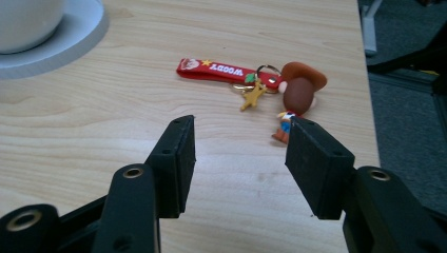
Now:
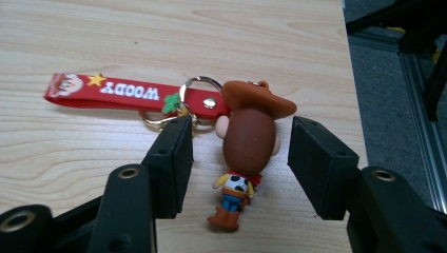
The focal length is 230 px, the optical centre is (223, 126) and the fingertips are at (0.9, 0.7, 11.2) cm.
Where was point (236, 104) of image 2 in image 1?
[291, 77]
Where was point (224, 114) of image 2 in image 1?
[284, 80]
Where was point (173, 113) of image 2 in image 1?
[251, 83]
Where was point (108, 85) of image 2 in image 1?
[213, 66]
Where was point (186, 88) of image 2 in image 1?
[258, 71]
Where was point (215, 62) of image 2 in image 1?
[274, 61]
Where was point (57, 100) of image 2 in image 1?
[183, 72]
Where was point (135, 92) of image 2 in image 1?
[229, 70]
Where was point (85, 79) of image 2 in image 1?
[200, 62]
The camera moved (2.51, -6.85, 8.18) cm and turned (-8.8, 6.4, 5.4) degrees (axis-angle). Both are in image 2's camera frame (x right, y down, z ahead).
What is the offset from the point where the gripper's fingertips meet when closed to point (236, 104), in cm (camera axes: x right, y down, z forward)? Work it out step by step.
In image 1: (291, 77)
Lens distortion: small
Without the rotation = (291, 77) rotated by (8.8, -6.4, -5.4) degrees = (260, 35)
Parallax in y = 35 - 104 = -69 px
Pixels from centre = 35 - 126 = -91 px
Depth = (focal length × move down - pixels from centre × move ahead) / parallax = (230 × (-6.85) - (-91) × 8.18) / (-69) = (-1575.5 - (-744.38)) / (-69) = -831.12 / (-69) = 12.0 cm
Right of the camera = (x - centre x) × depth / focal length = (236 - 223) × 12.0 / 230 = 0.7 cm
Down from the camera = (y - centre y) × depth / focal length = (104 - 126) × 12.0 / 230 = -1.1 cm
From the fingertips = (right, down, depth) - fingertips = (0.7, -1.1, 12.0) - (0.9, 0.7, 11.2) = (-0.2, -1.8, 0.8) cm
Is that point where the fingertips would close? maybe
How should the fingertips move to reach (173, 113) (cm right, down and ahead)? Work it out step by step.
In image 1: (251, 83)
Lens distortion: small
Without the rotation = (251, 83) rotated by (8.8, -6.4, -5.4) degrees = (220, 44)
Parallax in y = 44 - 113 = -69 px
Pixels from centre = 44 - 126 = -82 px
Depth = (focal length × move down - pixels from centre × move ahead) / parallax = (230 × (-6.85) - (-82) × 8.18) / (-69) = (-1575.5 - (-670.76)) / (-69) = -904.74 / (-69) = 13.1 cm
Right of the camera = (x - centre x) × depth / focal length = (173 - 223) × 13.1 / 230 = -2.8 cm
Down from the camera = (y - centre y) × depth / focal length = (113 - 126) × 13.1 / 230 = -0.7 cm
From the fingertips = (right, down, depth) - fingertips = (-2.8, -0.7, 13.1) - (0.9, 0.7, 11.2) = (-3.7, -1.4, 1.9) cm
Is that point where the fingertips would close? no
